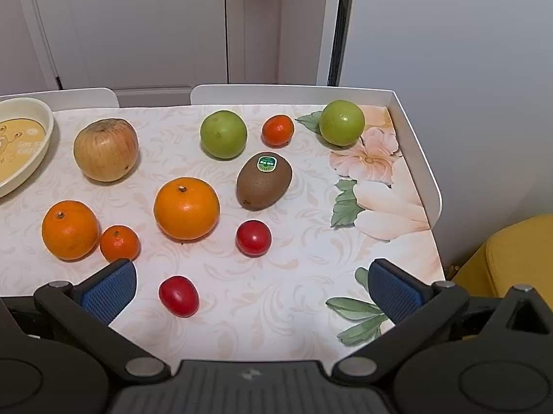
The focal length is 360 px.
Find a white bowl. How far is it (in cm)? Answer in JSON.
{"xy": [6, 148], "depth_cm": 42.7}
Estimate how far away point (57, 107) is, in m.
0.477
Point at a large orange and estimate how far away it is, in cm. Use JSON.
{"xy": [186, 209], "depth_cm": 31.9}
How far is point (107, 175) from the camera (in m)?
0.373
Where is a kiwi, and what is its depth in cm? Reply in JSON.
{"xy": [264, 177], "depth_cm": 35.7}
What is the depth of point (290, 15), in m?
0.907
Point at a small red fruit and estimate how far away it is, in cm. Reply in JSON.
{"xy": [254, 236], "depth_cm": 32.3}
